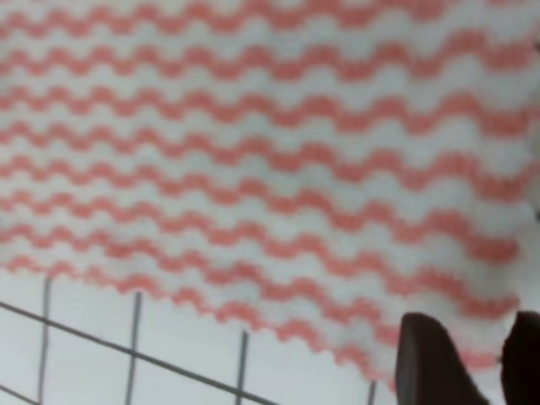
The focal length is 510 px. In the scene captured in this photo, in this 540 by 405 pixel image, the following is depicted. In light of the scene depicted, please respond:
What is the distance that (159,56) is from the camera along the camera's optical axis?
179 millimetres

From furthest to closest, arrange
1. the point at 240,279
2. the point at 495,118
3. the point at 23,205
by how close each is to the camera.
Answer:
the point at 23,205
the point at 240,279
the point at 495,118

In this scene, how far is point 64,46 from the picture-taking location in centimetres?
19.7

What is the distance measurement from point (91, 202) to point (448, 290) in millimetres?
132

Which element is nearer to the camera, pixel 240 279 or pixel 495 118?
pixel 495 118

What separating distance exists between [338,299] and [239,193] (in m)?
0.047

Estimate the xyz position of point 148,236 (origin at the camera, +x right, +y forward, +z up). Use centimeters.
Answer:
(-4.1, 18.8, -0.7)

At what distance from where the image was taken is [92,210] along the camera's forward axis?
0.198 metres

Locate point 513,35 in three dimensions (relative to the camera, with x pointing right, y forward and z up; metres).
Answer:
(0.064, 0.130, 0.046)

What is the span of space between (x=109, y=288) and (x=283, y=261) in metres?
0.077

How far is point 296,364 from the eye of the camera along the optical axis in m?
0.169

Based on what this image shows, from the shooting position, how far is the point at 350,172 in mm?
153

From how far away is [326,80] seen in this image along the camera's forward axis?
0.153m

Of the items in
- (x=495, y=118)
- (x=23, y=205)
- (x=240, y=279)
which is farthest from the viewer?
(x=23, y=205)

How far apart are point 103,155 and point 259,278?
0.252ft

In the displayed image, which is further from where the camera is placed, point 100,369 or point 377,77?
point 100,369

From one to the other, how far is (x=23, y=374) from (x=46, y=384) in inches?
0.60

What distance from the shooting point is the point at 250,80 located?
0.539 ft

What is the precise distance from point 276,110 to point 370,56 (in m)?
0.032

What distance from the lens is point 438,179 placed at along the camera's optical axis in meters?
0.141

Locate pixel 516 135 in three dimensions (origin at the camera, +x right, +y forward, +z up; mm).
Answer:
(65, 132, 21)

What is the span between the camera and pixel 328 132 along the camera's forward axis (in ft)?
0.507
